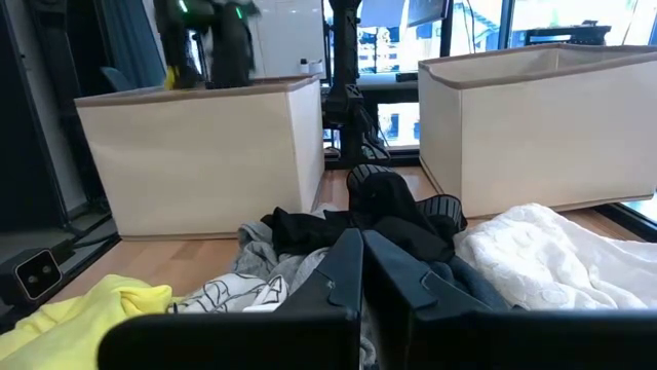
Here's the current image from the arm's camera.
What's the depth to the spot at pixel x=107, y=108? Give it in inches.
Its depth is about 16.8 inches.
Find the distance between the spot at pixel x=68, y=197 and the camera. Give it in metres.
3.132 metres.
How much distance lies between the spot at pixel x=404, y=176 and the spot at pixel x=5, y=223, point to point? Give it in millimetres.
3689 millimetres
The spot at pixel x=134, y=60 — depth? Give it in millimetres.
The depth is 2843 millimetres.
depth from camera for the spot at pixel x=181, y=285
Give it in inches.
The spot at pixel x=181, y=285 sits about 15.6 inches away.
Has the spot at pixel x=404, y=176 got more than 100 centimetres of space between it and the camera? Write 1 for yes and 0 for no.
0
